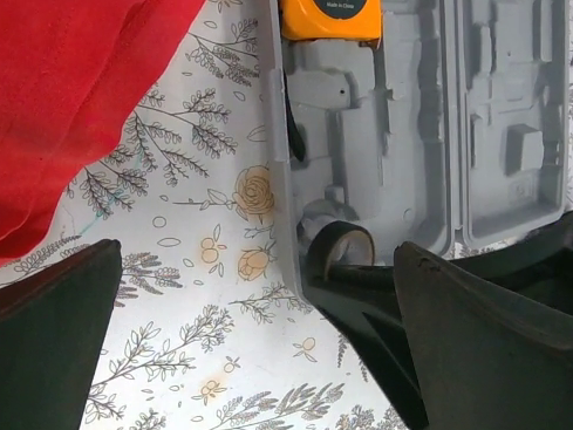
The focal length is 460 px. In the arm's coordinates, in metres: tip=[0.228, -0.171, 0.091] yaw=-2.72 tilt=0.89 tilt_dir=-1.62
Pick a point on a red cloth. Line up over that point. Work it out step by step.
Red cloth: at (38, 18)
Going straight down, the gripper lands at: (173, 215)
Error right in the picture: about -0.057 m
Error up in the picture: about 0.077 m
Picture right, in the arm's axes = (cos(yaw), sin(yaw)) = (cos(-2.72), sin(-2.72)) = (-0.912, -0.409)
Picture up, in the arm's axes = (-sin(yaw), cos(yaw)) = (0.409, -0.912)
Move = error right * picture right + error up * picture up = -0.057 * (-0.912, -0.409) + 0.077 * (0.409, -0.912) = (0.083, -0.047) m
Target = tip + move = (0.228, -0.171) + (0.083, -0.047) = (0.311, -0.218) m
Length of the move = sqrt(0.083^2 + (-0.047)^2) = 0.095 m
Lined up before moving (within 0.02 m)? 0.095 >= 0.02, so no
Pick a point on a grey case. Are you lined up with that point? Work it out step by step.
Grey case: at (434, 129)
Going straight down, the gripper lands at: (173, 215)
Error right in the picture: about 0.162 m
Error up in the picture: about 0.044 m
Picture right, in the arm's axes = (cos(yaw), sin(yaw)) = (cos(-2.72), sin(-2.72)) = (-0.912, -0.409)
Picture up, in the arm's axes = (-sin(yaw), cos(yaw)) = (0.409, -0.912)
Move = error right * picture right + error up * picture up = 0.162 * (-0.912, -0.409) + 0.044 * (0.409, -0.912) = (-0.130, -0.106) m
Target = tip + move = (0.228, -0.171) + (-0.130, -0.106) = (0.098, -0.277) m
Length of the move = sqrt((-0.130)^2 + (-0.106)^2) = 0.168 m
Lined up (within 0.02 m)? 0.168 >= 0.02, so no
